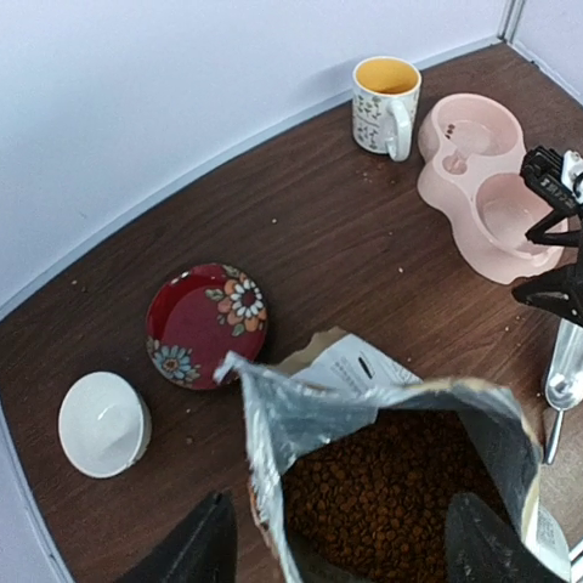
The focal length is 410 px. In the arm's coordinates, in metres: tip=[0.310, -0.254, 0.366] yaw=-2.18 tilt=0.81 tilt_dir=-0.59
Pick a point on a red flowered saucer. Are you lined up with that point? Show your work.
Red flowered saucer: pixel (209, 312)
Spot straight below the gripper: (348, 479)
Gap right in the picture ≈ -0.171 m
Gap up in the picture ≈ 0.186 m
Picture right, in the arm's axes = (cos(yaw), sin(yaw)) = (cos(-2.18), sin(-2.18)) = (-0.572, -0.820)
Picture up, in the arm's axes = (-sin(yaw), cos(yaw)) = (0.820, -0.572)
Move = gap right · picture right + gap up · picture up = -0.171 · (-0.572, -0.820) + 0.186 · (0.820, -0.572) = (0.250, 0.034) m
New position = tip + move = (0.310, -0.254) + (0.250, 0.034) = (0.560, -0.220) m
Length of the move = √(0.250² + 0.034²) = 0.252 m
Lined up (within 0.02 m)? 0.252 ≥ 0.02, so no
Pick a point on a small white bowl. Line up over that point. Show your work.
Small white bowl: pixel (103, 415)
Spot straight below the gripper: (348, 479)
Gap right in the picture ≈ -0.293 m
Gap up in the picture ≈ 0.048 m
Picture right, in the arm's axes = (cos(yaw), sin(yaw)) = (cos(-2.18), sin(-2.18)) = (-0.572, -0.820)
Picture up, in the arm's axes = (-sin(yaw), cos(yaw)) = (0.820, -0.572)
Move = gap right · picture right + gap up · picture up = -0.293 · (-0.572, -0.820) + 0.048 · (0.820, -0.572) = (0.207, 0.213) m
New position = tip + move = (0.310, -0.254) + (0.207, 0.213) = (0.517, -0.041) m
Length of the move = √(0.207² + 0.213²) = 0.297 m
Lined up already (within 0.02 m)? 0.297 ≥ 0.02, so no
